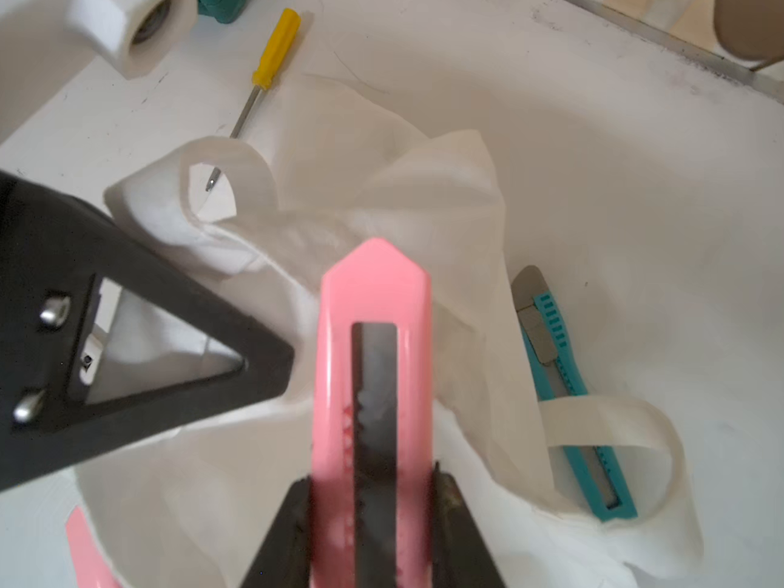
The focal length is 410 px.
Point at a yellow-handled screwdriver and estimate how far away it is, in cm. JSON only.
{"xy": [272, 50], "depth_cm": 35.3}
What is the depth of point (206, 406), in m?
0.116
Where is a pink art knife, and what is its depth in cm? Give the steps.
Position in the image: (374, 306)
Edge pixels: (313, 440), (431, 441)
Size in the image = √((431 − 313)² + (441 − 440)²) = 118 px
True size ≈ 2.5 cm
Distance = focal length × true size ÷ size in the image = 410 × 2.5 ÷ 118 = 8.7 cm
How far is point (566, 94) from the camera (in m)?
0.322
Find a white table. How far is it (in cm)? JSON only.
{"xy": [749, 294], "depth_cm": 27.1}
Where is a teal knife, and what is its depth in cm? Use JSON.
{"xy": [553, 350], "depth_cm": 27.1}
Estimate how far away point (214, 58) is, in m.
0.372
